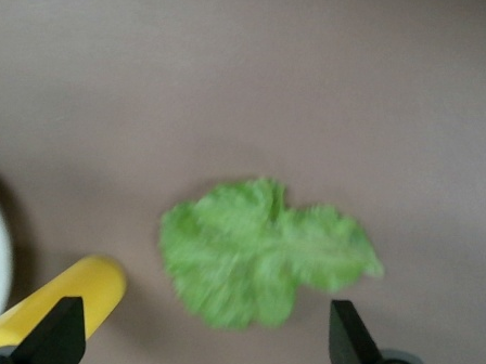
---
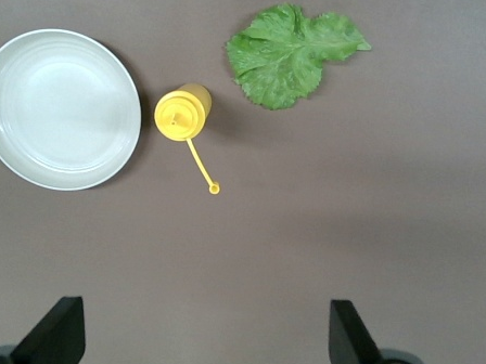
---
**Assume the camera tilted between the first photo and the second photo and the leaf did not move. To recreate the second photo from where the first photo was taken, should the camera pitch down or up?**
down

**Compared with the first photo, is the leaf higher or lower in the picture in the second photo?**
higher

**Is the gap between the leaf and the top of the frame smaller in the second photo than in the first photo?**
yes

